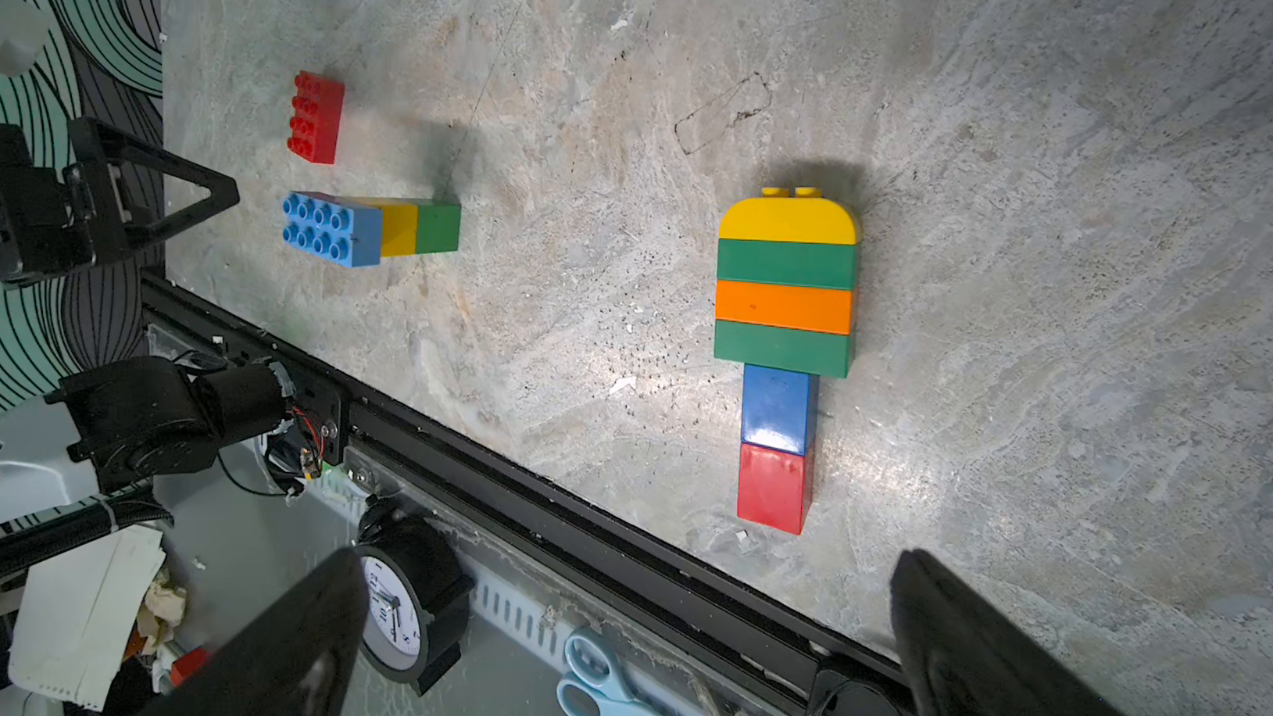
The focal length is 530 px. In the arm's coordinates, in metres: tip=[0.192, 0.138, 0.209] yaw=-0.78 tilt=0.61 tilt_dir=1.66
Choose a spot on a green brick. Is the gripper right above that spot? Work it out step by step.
Green brick: pixel (782, 349)
Spot straight below the gripper: (800, 369)
Offset right in the picture ≈ -0.008 m
Offset up in the picture ≈ 0.009 m
Picture right, in the arm's axes = (cos(yaw), sin(yaw)) = (cos(-0.78), sin(-0.78)) = (0.711, -0.703)
Picture up, in the arm's axes = (-sin(yaw), cos(yaw)) = (0.703, 0.711)
Move = offset right · picture right + offset up · picture up = -0.008 · (0.711, -0.703) + 0.009 · (0.703, 0.711) = (0.001, 0.012) m
Goal = tip + move = (0.192, 0.138) + (0.001, 0.012) = (0.193, 0.150) m
Distance to move = √(0.001² + 0.012²) = 0.012 m
Lined up (within 0.02 m)? 0.012 < 0.02, so yes
